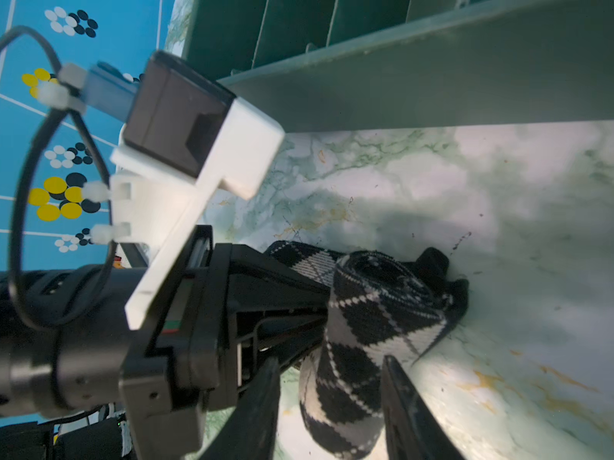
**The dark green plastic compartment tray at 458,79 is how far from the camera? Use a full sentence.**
The dark green plastic compartment tray at 458,79 is at a depth of 9.3 cm.

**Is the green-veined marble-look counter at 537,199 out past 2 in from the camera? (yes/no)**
Yes.

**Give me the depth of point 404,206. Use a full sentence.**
The range from the camera to point 404,206 is 15.3 cm.

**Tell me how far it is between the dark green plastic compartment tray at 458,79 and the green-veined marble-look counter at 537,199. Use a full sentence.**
The vector from the dark green plastic compartment tray at 458,79 to the green-veined marble-look counter at 537,199 has a length of 6.6 cm.

